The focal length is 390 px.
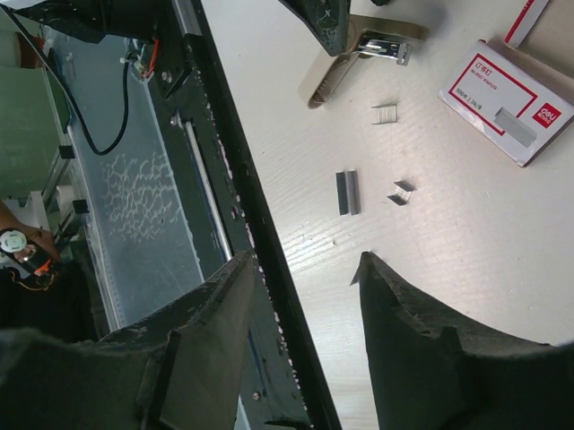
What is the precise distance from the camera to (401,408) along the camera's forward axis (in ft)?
0.27

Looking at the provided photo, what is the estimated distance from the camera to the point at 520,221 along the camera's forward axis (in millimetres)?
221

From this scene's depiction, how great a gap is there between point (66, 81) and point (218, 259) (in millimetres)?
583

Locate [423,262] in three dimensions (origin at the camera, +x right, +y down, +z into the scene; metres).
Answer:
(0.099, 0.035, 0.272)

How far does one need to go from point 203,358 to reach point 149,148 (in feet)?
1.74

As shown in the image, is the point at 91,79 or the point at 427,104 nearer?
the point at 427,104

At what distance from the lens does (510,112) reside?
0.675 ft

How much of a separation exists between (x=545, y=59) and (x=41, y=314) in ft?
3.78

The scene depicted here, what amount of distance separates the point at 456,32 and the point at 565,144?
0.310 ft

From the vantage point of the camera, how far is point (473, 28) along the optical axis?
0.739 feet

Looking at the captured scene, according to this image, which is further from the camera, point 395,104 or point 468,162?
point 395,104

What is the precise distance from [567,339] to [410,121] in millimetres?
166

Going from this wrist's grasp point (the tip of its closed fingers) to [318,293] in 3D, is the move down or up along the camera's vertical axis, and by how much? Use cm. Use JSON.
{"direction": "down", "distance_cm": 5.6}

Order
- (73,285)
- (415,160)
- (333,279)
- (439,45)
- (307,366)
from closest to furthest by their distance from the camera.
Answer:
(439,45)
(415,160)
(333,279)
(307,366)
(73,285)

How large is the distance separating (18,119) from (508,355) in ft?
5.34

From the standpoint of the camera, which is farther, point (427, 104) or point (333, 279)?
point (333, 279)

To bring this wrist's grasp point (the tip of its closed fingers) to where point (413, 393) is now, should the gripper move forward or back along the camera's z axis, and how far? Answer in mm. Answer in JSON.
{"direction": "back", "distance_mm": 76}

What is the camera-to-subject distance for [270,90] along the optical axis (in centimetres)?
36.5

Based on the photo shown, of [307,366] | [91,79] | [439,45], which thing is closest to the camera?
[439,45]

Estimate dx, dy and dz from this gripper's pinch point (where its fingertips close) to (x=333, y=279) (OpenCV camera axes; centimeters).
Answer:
(3.4, 4.0, 19.2)

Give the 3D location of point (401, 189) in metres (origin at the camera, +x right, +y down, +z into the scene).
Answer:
(0.084, -0.019, 0.277)

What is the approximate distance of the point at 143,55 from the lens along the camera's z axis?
20.22 inches

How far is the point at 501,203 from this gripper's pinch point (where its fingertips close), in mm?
148

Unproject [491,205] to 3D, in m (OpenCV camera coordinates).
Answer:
(0.128, -0.006, 0.232)

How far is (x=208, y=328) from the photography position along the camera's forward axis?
82 millimetres

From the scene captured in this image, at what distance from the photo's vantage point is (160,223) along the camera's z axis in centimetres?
57.1

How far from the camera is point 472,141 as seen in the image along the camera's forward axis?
9.25 inches
